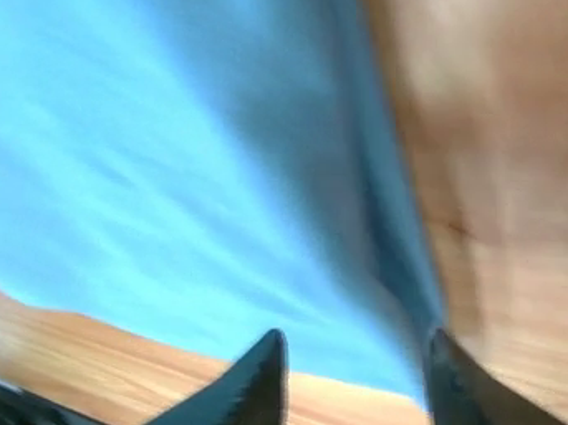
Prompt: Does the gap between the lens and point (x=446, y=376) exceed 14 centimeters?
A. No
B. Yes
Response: A. No

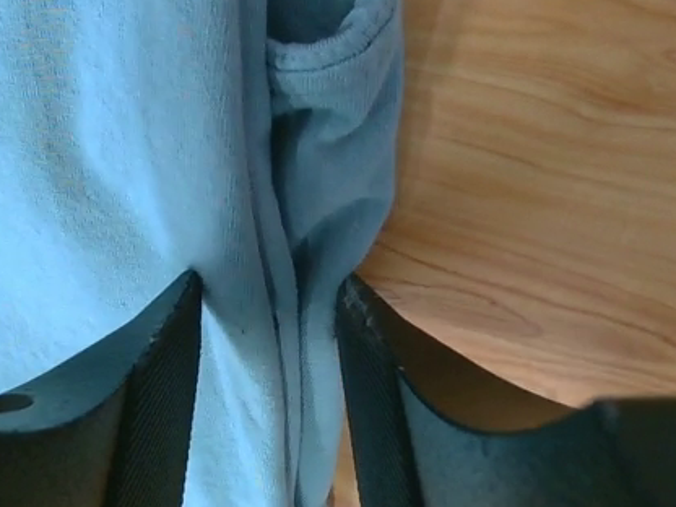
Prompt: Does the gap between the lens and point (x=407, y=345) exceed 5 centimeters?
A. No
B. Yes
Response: B. Yes

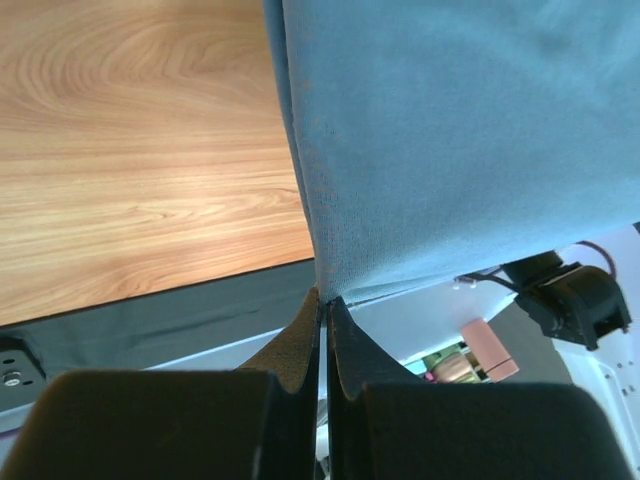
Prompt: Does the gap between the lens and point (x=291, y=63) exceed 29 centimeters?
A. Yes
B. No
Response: B. No

